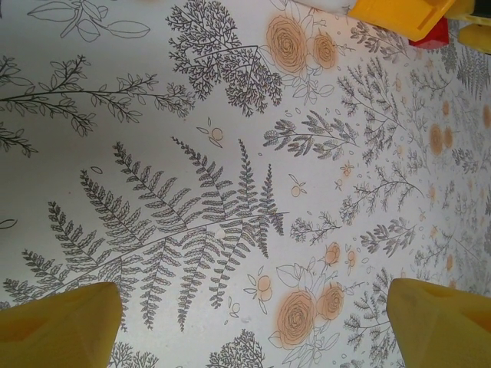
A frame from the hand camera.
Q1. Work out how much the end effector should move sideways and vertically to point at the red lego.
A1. 8.0in right, 2.9in up

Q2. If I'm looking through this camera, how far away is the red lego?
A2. 12.6in

